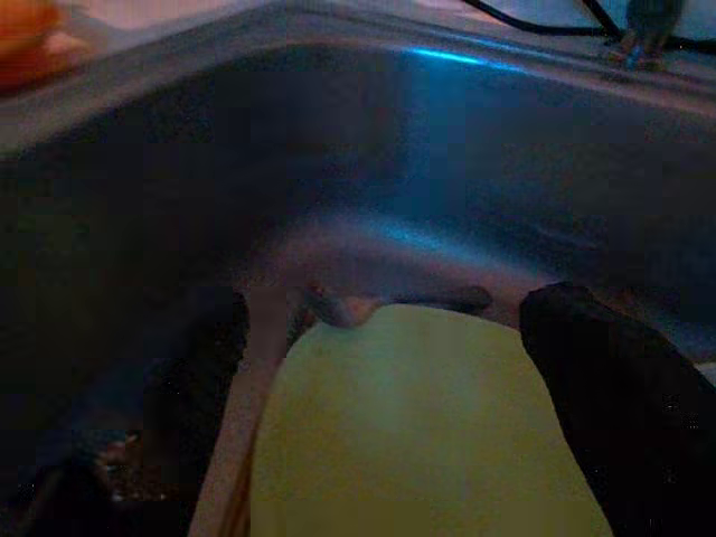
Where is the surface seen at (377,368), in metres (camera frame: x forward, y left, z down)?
(0.260, -0.014, 0.062)

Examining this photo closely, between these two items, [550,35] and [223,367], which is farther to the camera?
[550,35]

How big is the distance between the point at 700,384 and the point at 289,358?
224 mm

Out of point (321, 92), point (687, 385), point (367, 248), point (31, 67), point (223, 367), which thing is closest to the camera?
point (687, 385)

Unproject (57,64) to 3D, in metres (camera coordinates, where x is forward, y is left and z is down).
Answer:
(0.216, 0.142, -0.095)

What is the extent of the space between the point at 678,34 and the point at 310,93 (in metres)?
0.25

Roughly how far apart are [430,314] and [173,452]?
0.808 ft

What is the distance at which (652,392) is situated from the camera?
64 mm

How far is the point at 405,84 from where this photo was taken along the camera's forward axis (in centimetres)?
30.0

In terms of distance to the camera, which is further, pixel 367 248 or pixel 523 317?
pixel 367 248

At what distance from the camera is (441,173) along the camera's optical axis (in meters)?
0.32

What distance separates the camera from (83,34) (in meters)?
0.25

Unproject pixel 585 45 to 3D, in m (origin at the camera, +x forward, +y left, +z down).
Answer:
(0.298, -0.156, -0.145)

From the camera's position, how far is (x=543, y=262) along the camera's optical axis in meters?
0.33

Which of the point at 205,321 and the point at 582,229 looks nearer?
the point at 205,321

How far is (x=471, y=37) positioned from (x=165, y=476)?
12.28 inches

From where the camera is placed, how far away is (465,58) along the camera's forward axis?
0.29 meters

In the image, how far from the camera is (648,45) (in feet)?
0.89

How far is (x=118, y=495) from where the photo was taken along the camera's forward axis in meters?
0.05

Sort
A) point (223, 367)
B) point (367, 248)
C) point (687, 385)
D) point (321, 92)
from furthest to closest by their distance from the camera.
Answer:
point (367, 248)
point (321, 92)
point (223, 367)
point (687, 385)

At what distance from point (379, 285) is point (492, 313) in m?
0.08

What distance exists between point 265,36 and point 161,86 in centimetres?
8.5

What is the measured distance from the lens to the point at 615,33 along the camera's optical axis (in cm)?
30.1
